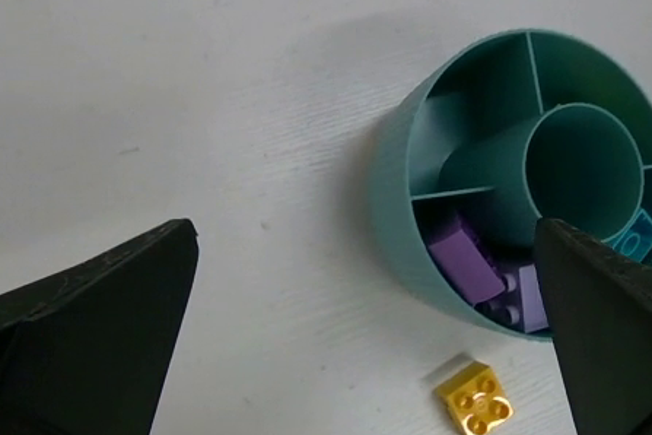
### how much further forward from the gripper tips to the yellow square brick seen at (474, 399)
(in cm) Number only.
2.0

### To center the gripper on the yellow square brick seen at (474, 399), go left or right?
right

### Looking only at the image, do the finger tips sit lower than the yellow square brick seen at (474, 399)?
no

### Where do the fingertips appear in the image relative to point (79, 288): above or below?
above

